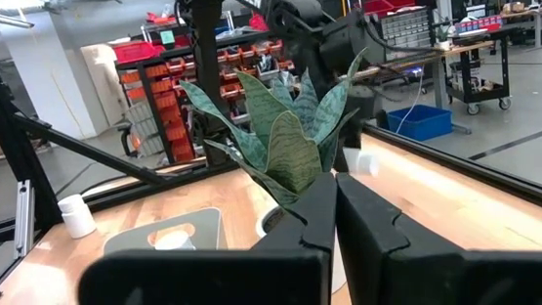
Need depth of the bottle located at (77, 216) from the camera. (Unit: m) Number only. 0.563
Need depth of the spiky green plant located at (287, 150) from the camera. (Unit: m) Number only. 0.259
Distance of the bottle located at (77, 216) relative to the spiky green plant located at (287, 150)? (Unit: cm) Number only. 51.6
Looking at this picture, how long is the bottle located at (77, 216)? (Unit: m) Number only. 0.077
